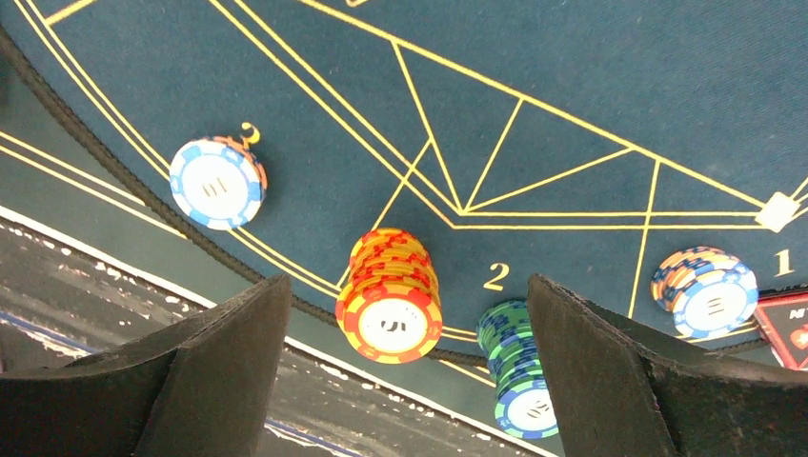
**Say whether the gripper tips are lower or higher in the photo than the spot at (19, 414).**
higher

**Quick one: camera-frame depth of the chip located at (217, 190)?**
approx. 182 mm

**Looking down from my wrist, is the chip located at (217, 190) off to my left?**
yes

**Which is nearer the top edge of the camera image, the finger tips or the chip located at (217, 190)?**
the chip located at (217, 190)

